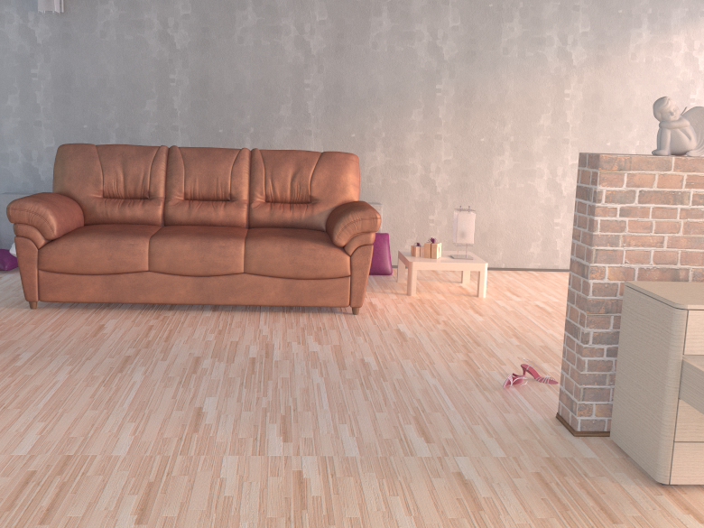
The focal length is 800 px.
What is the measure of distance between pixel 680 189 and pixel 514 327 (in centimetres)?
193

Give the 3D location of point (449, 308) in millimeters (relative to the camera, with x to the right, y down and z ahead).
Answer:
(630, 285, 5173)

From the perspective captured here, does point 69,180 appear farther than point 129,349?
Yes

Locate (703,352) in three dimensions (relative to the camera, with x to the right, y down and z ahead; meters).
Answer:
(1.10, 0.28, 2.54)

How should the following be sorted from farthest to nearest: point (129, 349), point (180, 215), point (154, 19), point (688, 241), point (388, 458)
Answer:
point (154, 19) > point (180, 215) > point (129, 349) > point (688, 241) > point (388, 458)

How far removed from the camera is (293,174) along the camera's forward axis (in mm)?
5405

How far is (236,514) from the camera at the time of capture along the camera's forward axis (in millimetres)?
2318

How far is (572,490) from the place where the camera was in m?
2.58

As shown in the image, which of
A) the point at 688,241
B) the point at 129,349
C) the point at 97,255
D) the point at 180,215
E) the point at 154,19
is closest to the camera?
the point at 688,241

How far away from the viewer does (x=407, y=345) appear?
424 centimetres

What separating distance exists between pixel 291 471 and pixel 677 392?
1.26 meters

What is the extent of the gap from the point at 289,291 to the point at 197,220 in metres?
0.90

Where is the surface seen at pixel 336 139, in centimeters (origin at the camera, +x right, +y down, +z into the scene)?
(-13, -100, 640)

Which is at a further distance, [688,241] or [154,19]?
[154,19]

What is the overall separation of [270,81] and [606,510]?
4.63 meters

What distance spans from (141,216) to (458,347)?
2.31 metres

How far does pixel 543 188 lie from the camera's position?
6.62m

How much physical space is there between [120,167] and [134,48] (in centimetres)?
133

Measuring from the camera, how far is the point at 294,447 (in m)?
2.83

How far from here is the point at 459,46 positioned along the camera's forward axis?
6363 millimetres

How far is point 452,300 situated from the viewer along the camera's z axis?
5429 millimetres

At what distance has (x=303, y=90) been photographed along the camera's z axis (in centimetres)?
631

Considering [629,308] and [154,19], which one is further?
[154,19]
